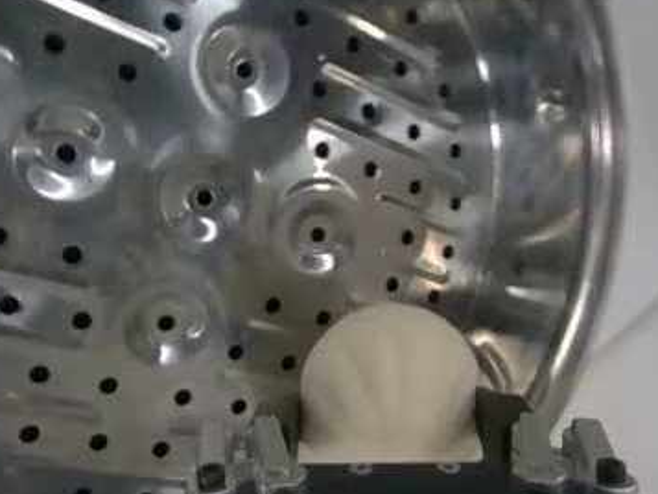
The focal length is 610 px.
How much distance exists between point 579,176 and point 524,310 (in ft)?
0.221

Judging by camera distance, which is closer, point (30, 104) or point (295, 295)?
point (30, 104)

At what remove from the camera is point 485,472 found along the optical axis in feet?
0.509

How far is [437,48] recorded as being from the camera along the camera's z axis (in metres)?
0.268

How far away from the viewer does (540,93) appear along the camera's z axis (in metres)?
0.250

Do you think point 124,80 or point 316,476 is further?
point 124,80

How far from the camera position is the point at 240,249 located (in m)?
0.255

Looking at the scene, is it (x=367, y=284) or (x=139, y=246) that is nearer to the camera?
(x=139, y=246)

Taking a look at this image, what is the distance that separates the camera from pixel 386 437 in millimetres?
212

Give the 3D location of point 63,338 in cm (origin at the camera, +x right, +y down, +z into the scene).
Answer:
(-10.1, 3.5, 23.5)

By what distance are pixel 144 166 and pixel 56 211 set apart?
0.035m

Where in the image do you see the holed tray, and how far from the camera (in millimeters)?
(139, 194), 237 millimeters

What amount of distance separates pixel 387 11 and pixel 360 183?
0.074m

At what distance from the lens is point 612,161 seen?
0.236 meters

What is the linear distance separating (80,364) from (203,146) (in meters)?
0.097

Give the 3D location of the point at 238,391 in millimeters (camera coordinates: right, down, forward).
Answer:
(-39, 63, 266)

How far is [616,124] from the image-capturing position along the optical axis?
0.231 m

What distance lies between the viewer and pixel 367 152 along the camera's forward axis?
10.61 inches
